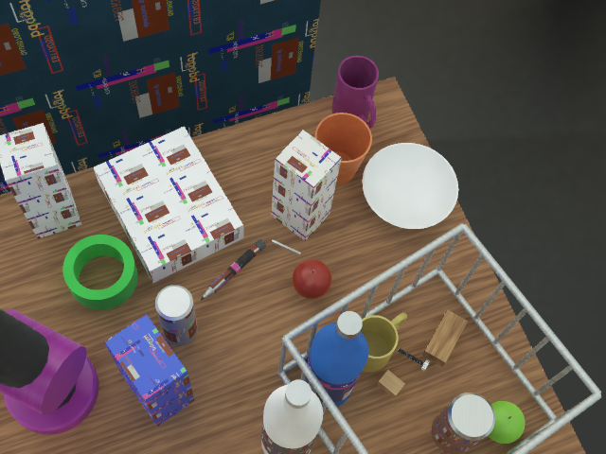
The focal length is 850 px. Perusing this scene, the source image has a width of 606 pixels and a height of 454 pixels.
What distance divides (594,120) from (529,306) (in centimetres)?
155.2

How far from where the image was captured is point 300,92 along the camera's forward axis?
2.144m

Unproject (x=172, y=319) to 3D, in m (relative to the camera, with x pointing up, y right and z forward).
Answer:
(-0.128, -0.181, 1.185)

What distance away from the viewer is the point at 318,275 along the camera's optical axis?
1.306 meters

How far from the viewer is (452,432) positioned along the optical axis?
1.170 metres

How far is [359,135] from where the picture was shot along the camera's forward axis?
1.396 metres

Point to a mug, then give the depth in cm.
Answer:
[381,340], 132.4 cm

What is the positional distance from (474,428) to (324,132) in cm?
52.8

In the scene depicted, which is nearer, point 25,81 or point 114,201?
point 114,201

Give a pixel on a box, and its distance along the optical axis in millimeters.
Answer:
(38, 181), 1209 millimeters

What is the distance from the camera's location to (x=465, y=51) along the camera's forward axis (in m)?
2.626

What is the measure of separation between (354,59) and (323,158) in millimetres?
259

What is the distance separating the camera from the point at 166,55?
1802mm

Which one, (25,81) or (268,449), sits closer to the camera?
(268,449)

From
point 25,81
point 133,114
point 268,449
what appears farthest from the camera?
point 133,114

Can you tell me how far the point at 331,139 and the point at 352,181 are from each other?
7.9 cm

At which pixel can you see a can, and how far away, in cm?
(463, 423), 116.0 cm

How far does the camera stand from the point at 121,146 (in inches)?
80.84

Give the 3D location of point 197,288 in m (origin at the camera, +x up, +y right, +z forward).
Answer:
(-0.096, -0.167, 1.345)

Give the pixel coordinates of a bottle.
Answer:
(339, 357)

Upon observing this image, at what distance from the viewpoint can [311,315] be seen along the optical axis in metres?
1.338
